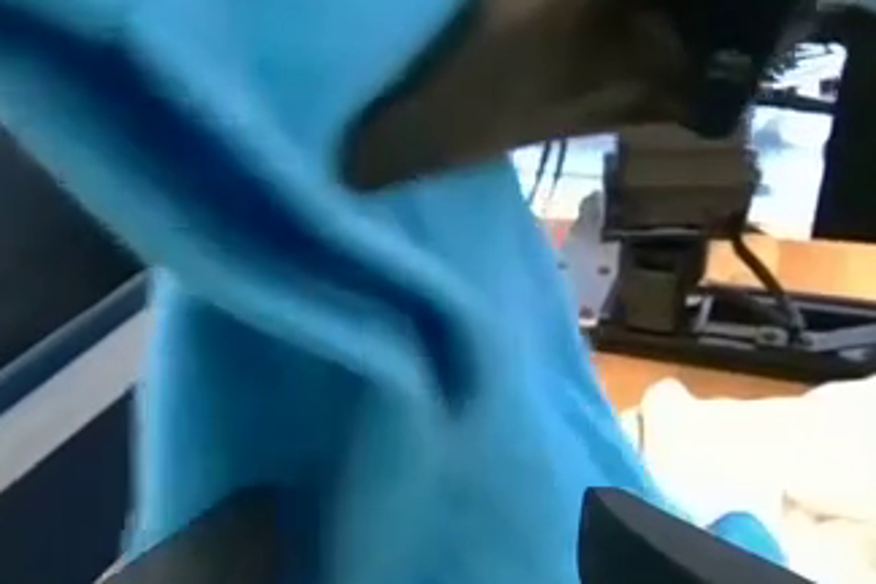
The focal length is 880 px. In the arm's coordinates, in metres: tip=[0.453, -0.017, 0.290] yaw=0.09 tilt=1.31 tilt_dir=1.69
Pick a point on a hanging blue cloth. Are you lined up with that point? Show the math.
Hanging blue cloth: pixel (374, 423)
Where the gripper would land if lowered straight down: (407, 529)
Gap right in the image: about -0.003 m
Gap up in the image: about 0.002 m
Image right, in the arm's axes = (cos(yaw), sin(yaw)) = (cos(0.09), sin(0.09)) = (0.996, 0.090)
Image up, in the arm's axes = (-sin(yaw), cos(yaw)) = (-0.090, 0.996)
Move = gap right * image right + gap up * image up = -0.003 * (0.996, 0.090) + 0.002 * (-0.090, 0.996) = (-0.003, 0.002) m
New position = tip + move = (0.453, -0.017) + (-0.003, 0.002) = (0.450, -0.015) m
Distance to move = sqrt((-0.003)^2 + 0.002^2) = 0.004 m
Lined up (within 0.02 m)? 0.004 < 0.02, so yes
